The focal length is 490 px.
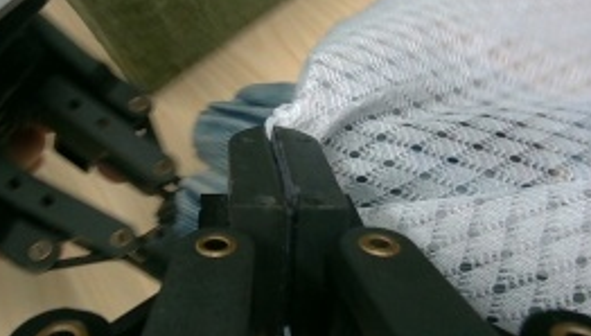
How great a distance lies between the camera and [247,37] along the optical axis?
0.320 metres

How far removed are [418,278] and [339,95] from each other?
67 millimetres

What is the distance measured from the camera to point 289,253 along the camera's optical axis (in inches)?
3.21

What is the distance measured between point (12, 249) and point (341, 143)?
0.308 ft

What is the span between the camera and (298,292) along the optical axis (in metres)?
0.082

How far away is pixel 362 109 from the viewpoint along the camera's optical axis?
0.415ft

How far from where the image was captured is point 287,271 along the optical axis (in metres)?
0.082

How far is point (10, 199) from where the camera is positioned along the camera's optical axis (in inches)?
4.92

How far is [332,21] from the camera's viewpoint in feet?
1.041

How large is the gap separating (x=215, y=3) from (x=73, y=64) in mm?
160

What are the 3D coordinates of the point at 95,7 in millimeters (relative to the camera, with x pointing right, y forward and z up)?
(-102, 236, 82)

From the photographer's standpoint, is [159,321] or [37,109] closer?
[159,321]

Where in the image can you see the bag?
(528,138)

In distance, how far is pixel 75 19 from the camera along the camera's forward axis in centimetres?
35.4

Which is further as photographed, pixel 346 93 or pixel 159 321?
pixel 346 93

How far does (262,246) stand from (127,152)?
0.272ft

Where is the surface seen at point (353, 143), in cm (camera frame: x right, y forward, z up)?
(1.4, 12.3, 0.6)

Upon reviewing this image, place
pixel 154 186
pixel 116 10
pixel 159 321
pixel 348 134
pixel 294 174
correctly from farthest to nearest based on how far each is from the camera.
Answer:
pixel 116 10 → pixel 154 186 → pixel 348 134 → pixel 294 174 → pixel 159 321
